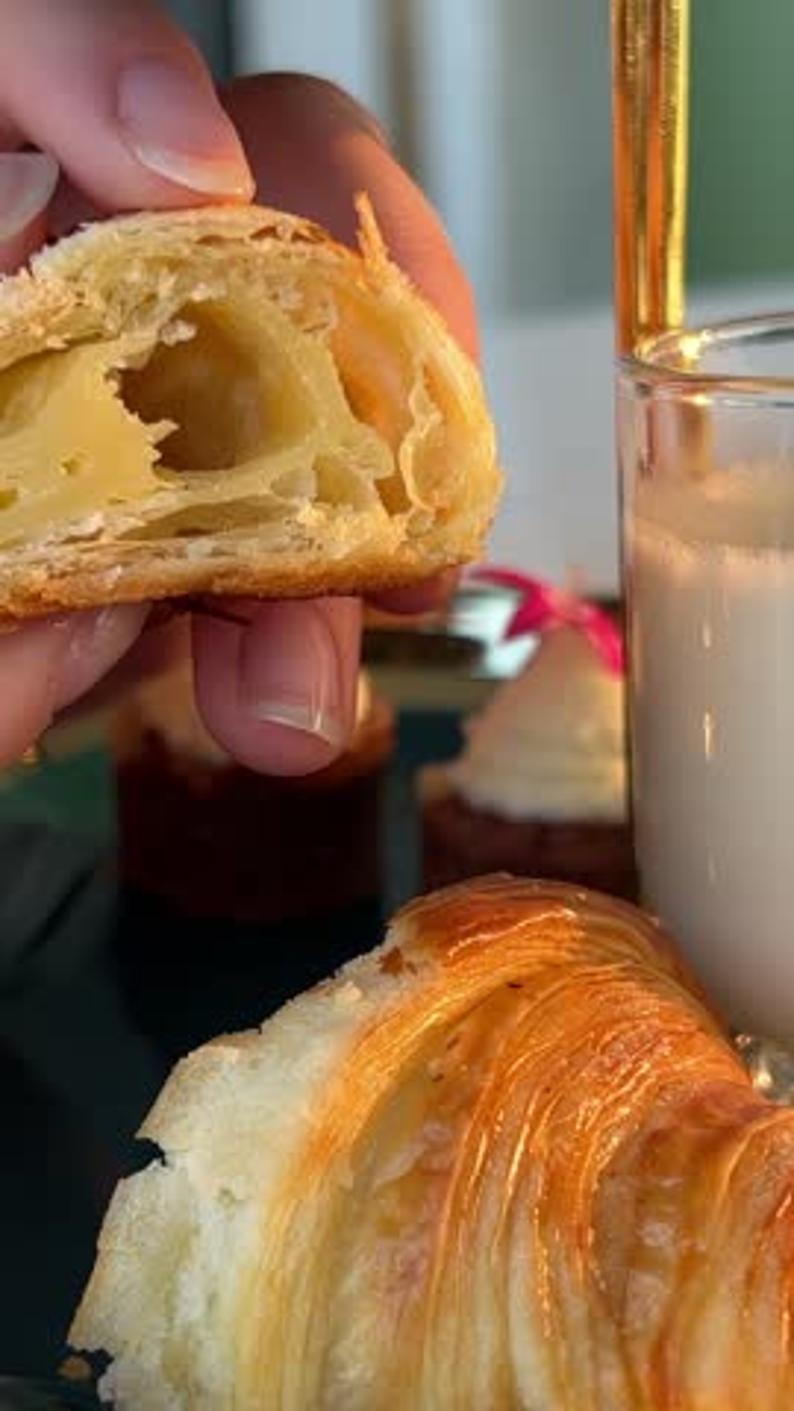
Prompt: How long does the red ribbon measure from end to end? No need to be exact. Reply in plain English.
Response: Approximately 0.03 m.

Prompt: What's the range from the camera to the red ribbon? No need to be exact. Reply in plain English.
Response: Somewhere near 0.53 m.

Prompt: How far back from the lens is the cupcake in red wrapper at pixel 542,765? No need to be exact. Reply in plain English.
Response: The cupcake in red wrapper at pixel 542,765 sits about 0.48 m away.

